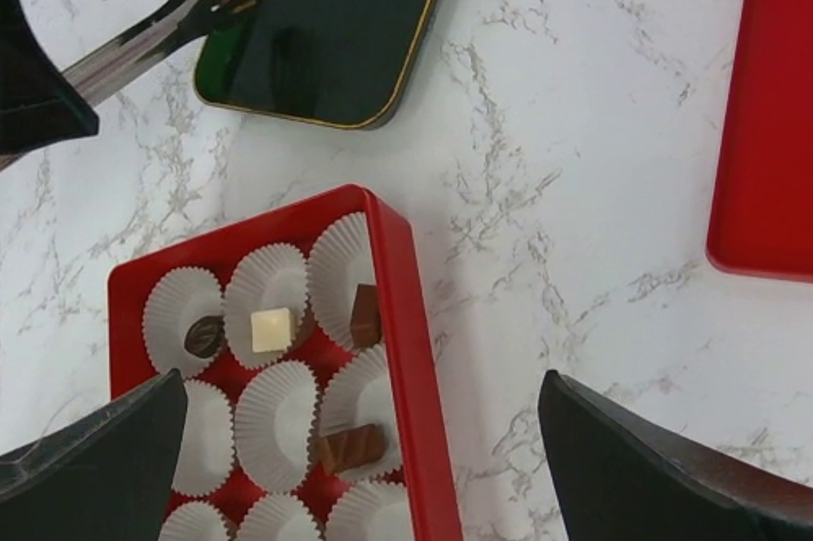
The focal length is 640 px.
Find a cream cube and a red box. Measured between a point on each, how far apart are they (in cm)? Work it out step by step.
Cream cube: pixel (274, 328), depth ≈ 41.6 cm
Red box: pixel (295, 225), depth ≈ 40.3 cm
Gap in the image plane ≈ 6.7 cm
Depth gap = 41.6 - 40.3 = 1.3 cm
Distance = √(gap in the image plane² + depth gap²) = √(6.7² + 1.3²) = 6.8 cm
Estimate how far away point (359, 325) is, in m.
0.388
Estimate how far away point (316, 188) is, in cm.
45.0
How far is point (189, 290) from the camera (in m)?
0.447
